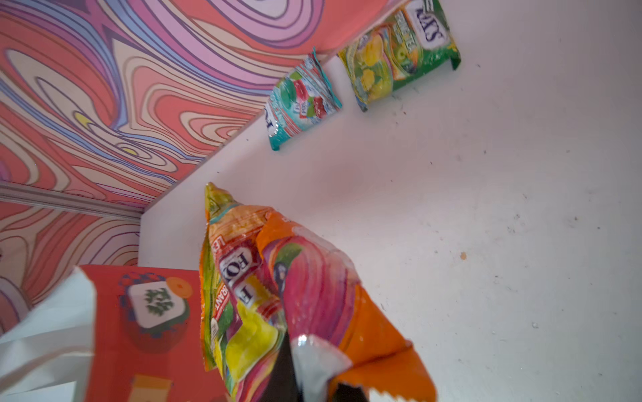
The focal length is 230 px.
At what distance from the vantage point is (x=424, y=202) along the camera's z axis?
0.287m

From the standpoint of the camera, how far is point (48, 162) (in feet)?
1.792

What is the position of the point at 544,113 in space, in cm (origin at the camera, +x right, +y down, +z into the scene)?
(25.5, -8.8, 24.2)

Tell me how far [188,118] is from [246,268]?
0.521 metres

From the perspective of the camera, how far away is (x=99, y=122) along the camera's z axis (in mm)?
488

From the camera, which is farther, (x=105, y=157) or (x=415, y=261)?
(x=105, y=157)

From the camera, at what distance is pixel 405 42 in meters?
0.308

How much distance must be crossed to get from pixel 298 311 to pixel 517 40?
1.269ft

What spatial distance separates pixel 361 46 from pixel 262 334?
395mm

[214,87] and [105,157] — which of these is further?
[105,157]

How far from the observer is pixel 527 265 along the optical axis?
223mm

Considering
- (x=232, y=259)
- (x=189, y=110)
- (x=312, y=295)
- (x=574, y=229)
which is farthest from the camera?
(x=189, y=110)

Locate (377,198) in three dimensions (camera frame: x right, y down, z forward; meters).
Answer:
(0.098, -0.002, 0.321)

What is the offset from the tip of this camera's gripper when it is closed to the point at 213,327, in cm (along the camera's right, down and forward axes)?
(-5.5, 2.0, 4.0)

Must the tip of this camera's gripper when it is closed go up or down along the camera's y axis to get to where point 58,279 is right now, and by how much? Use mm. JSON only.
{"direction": "down", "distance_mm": 142}

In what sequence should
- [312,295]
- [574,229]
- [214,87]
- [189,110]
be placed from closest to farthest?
[312,295] < [574,229] < [214,87] < [189,110]

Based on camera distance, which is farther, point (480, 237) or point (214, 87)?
point (214, 87)

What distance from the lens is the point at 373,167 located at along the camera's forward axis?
33.5 centimetres

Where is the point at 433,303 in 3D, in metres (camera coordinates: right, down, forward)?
(0.144, 0.110, 0.257)

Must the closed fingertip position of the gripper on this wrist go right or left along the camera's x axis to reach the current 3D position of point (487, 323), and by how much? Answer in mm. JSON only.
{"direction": "right", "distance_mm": 184}

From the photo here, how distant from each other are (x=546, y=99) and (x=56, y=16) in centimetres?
65.9

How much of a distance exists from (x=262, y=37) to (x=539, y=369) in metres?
0.559

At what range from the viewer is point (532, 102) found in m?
0.250

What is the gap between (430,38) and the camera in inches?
11.57

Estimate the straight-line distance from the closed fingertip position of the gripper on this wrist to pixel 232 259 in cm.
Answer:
5.4

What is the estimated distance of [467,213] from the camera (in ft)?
0.850
